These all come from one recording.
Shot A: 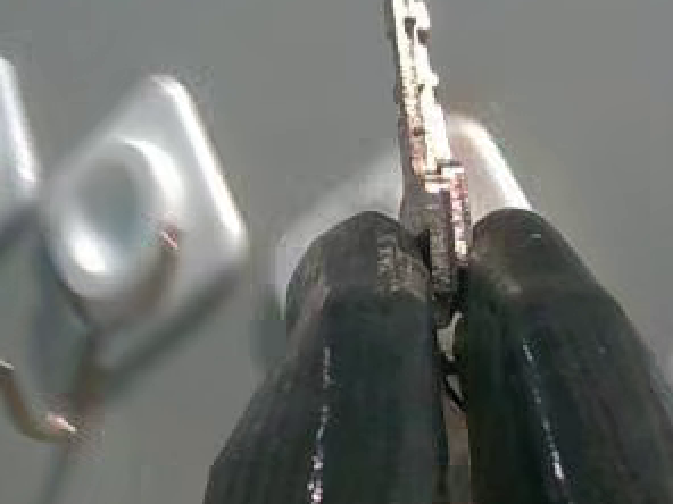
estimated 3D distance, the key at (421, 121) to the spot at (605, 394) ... 5.6 cm
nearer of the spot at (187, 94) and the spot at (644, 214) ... the spot at (644, 214)
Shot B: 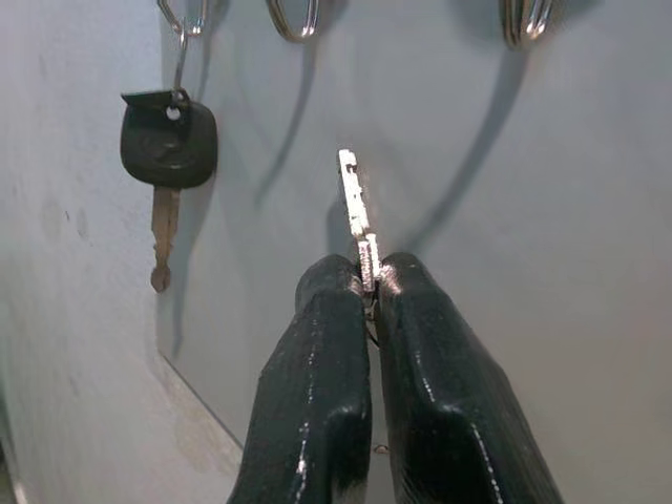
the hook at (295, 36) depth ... 12.4 cm
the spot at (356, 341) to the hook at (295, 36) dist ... 9.6 cm
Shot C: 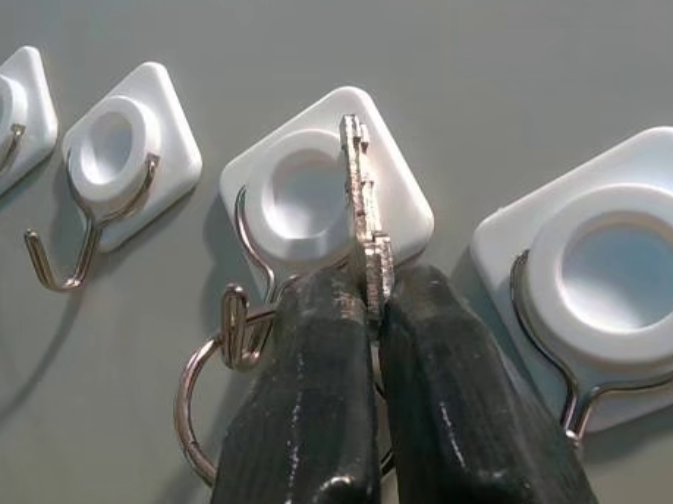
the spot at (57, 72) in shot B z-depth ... 32.1 cm
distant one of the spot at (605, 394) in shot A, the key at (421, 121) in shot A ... the key at (421, 121) in shot A
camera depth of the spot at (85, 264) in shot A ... 17.0 cm
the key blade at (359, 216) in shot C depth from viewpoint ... 12.1 cm
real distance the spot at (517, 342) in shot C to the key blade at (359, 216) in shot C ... 3.9 cm
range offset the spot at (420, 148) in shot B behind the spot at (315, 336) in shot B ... 3.2 cm
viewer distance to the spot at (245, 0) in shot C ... 15.6 cm
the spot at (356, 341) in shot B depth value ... 6.7 cm
